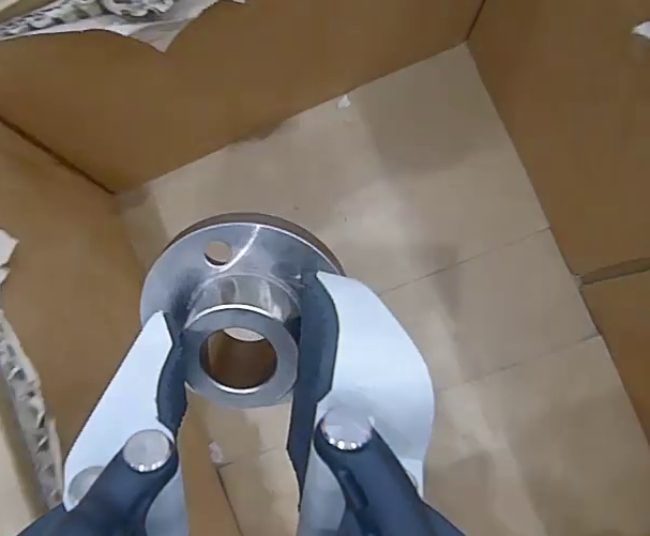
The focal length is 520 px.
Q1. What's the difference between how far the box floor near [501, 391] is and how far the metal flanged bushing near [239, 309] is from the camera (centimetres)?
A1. 18 cm

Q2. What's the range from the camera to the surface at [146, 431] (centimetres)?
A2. 8 cm

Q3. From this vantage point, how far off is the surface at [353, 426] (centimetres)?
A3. 8 cm

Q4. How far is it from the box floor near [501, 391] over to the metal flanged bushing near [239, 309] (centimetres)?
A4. 22 cm

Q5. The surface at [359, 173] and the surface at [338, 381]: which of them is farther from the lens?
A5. The surface at [359, 173]

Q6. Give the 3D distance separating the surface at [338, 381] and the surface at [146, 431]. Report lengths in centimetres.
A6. 3 cm

